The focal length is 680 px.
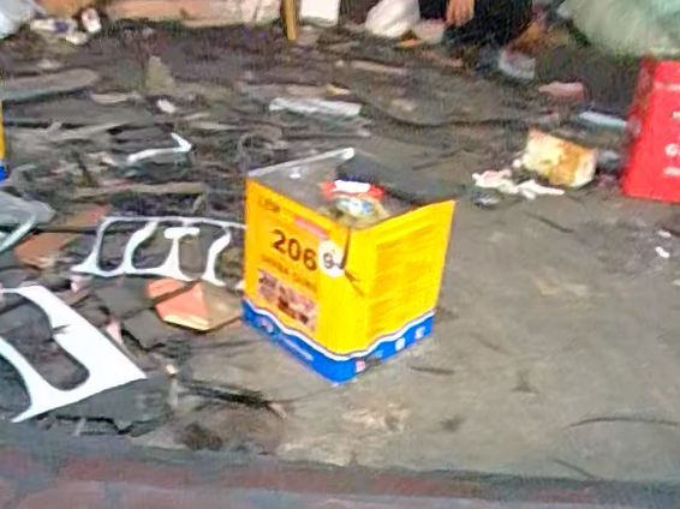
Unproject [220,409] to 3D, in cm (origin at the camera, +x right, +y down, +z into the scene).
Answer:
(-16.6, 21.6, 95.0)

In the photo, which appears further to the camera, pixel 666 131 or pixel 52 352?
pixel 666 131

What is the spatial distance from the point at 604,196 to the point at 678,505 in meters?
1.119

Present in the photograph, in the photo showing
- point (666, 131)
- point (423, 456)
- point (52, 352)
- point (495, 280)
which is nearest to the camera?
point (423, 456)

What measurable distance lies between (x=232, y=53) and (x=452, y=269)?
1569mm

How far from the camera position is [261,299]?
1080 millimetres

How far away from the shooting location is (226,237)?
1345mm

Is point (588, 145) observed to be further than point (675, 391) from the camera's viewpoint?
Yes

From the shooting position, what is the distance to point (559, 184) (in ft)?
5.964

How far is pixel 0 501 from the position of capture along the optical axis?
0.690 meters

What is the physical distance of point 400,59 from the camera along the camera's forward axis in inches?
111.89

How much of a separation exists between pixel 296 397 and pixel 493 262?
55.8cm

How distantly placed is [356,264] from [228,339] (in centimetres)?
28.1

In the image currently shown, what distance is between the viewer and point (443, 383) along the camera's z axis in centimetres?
101.9

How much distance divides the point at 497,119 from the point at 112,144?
3.762 ft

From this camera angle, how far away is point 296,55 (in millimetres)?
2502

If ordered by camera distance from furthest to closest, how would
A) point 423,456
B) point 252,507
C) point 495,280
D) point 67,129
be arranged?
point 67,129 → point 495,280 → point 423,456 → point 252,507

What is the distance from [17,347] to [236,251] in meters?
0.425

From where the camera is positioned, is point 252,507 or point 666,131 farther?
point 666,131

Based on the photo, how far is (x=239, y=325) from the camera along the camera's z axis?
1.107 meters

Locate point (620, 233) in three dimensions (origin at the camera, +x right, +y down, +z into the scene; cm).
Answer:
(61.3, -4.6, 149.7)

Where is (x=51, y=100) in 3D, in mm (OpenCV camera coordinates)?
(-853, -456, 2021)

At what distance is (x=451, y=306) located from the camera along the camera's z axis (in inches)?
46.37
